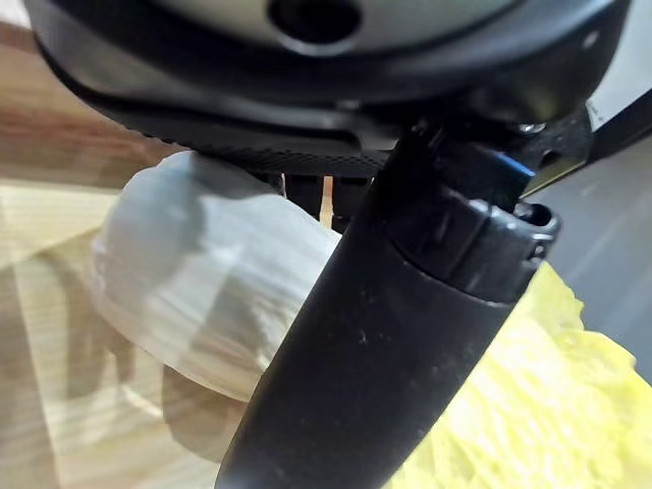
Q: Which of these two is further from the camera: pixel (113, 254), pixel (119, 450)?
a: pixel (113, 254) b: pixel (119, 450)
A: b
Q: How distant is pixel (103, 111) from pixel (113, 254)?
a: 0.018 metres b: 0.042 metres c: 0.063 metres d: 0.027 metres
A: b
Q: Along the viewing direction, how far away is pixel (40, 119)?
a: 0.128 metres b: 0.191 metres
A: a
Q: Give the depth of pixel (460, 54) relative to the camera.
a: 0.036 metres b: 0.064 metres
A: a
